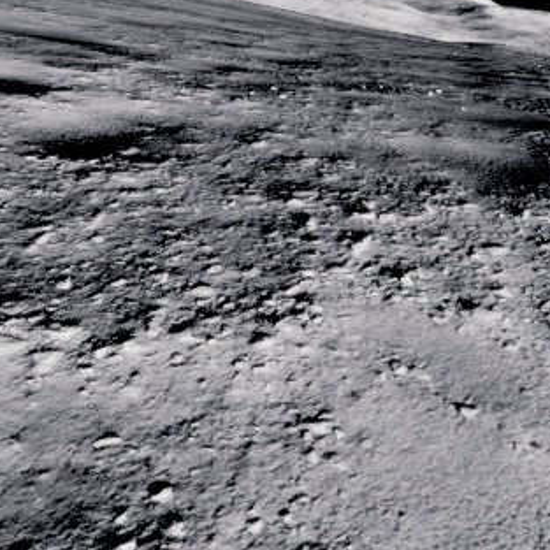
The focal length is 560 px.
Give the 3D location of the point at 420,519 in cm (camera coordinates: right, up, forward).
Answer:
(29, -48, 106)

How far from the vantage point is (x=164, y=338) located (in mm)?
1466

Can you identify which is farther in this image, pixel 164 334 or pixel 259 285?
pixel 259 285

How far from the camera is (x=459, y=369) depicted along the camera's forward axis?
149 centimetres

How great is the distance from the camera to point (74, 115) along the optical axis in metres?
3.17

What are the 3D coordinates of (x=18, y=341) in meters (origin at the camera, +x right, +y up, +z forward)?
(-0.63, -0.17, 1.39)

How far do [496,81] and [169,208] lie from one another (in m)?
6.41

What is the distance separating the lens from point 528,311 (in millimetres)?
1802

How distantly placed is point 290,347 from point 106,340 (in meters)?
0.48

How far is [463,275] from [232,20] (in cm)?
1016

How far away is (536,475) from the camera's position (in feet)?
3.93

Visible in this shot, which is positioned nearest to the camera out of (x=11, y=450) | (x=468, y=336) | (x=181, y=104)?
(x=11, y=450)

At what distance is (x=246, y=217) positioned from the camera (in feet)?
7.31

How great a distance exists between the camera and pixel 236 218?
7.23ft

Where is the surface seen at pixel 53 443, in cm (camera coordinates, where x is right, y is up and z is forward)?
(-45, -35, 112)

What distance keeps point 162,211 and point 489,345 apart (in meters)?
1.28

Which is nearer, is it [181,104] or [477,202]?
[477,202]

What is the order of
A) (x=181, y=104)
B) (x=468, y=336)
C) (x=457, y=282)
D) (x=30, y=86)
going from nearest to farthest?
(x=468, y=336)
(x=457, y=282)
(x=30, y=86)
(x=181, y=104)

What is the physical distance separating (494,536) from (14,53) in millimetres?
4389

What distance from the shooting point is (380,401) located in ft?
4.42

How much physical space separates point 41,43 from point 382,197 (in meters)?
3.56

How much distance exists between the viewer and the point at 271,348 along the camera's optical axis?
58.2 inches

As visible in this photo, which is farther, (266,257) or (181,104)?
(181,104)
